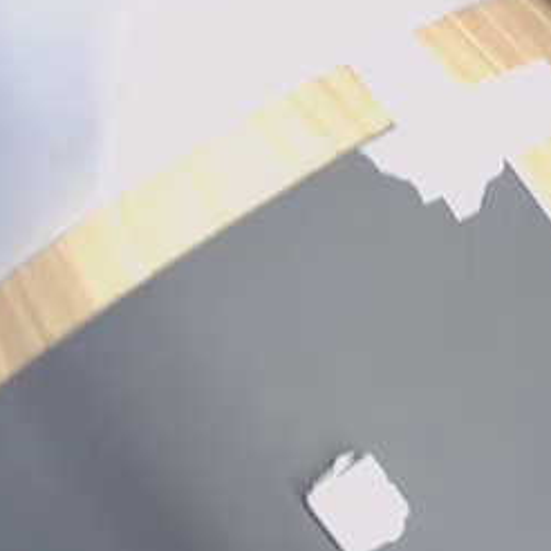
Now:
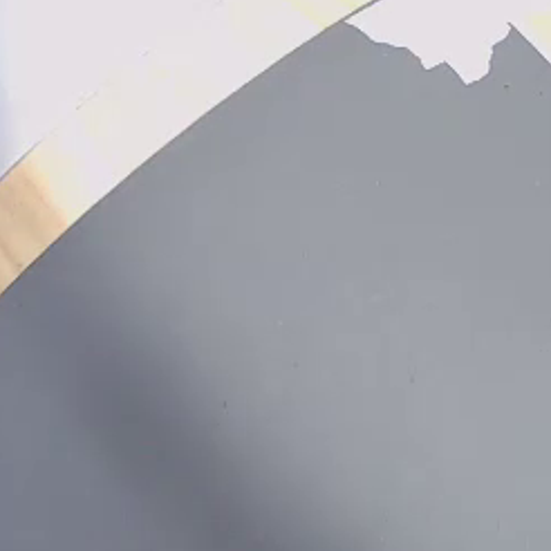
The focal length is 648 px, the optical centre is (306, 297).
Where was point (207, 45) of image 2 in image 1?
[232, 159]
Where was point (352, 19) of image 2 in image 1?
[365, 147]
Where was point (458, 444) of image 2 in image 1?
[416, 530]
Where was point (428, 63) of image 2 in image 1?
[426, 198]
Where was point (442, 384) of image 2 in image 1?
[407, 480]
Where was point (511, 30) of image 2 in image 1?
[505, 166]
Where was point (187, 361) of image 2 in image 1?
[192, 442]
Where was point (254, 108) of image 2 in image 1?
[269, 226]
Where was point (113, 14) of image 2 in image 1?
[153, 123]
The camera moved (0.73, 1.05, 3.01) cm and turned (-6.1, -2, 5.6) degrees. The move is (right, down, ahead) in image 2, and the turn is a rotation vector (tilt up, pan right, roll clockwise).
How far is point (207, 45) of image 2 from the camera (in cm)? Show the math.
Match in image 1: (232, 159)
Lens distortion: too large to triangulate
Depth ≈ 18.5 cm
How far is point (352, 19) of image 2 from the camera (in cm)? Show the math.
Match in image 1: (365, 147)
Lens distortion: too large to triangulate
Depth ≈ 18.6 cm
